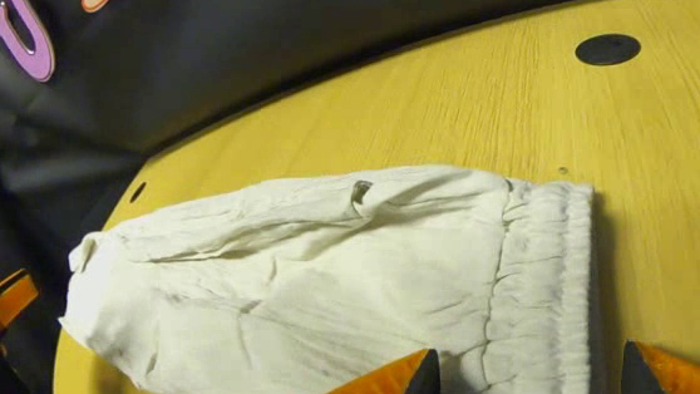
point column 493, row 99 depth (from camera) (cm) ... 30.5
closer to viewer point column 200, row 109 vs point column 563, row 124 ... point column 563, row 124
viewer distance to point column 537, row 393 (cm) ... 12.4
point column 448, row 175 distance from lens (cm) ... 20.8
